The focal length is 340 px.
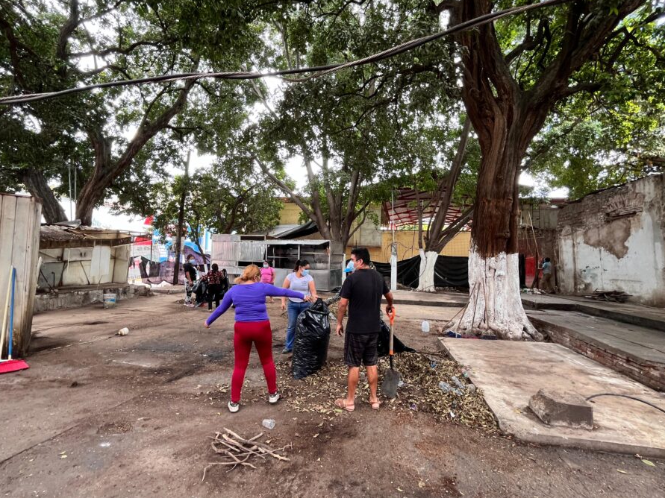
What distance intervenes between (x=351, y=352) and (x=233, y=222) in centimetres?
1771

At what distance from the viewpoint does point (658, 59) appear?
748 cm

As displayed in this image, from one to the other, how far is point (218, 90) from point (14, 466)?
13.0 m

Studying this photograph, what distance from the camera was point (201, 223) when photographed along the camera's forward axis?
20.3 meters

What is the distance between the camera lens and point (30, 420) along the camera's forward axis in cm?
319

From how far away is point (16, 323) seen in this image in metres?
4.93

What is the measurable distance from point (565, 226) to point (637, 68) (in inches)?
238

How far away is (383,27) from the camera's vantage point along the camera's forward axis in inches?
277

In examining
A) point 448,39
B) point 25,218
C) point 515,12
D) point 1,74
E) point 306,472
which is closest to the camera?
point 306,472

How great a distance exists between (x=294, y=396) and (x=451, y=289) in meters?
13.8

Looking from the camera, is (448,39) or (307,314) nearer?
(307,314)

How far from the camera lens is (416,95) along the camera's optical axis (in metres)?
6.83

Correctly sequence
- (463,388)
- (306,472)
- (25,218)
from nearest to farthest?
1. (306,472)
2. (463,388)
3. (25,218)

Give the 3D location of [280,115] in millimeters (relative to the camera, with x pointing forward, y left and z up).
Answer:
(8225, 1296, 3292)

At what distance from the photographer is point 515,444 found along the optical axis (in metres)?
2.93

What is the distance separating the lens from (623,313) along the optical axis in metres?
7.95

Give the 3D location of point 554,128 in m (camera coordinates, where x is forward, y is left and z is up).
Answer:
(12.53, -8.29, 4.50)

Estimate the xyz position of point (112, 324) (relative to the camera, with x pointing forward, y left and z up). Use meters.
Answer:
(7.86, 5.19, -1.78)

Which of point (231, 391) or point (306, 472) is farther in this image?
point (231, 391)

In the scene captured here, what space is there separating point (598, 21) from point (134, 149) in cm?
1301

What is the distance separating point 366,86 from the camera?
926 centimetres

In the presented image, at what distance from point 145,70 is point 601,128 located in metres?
16.6

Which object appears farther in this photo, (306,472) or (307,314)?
(307,314)
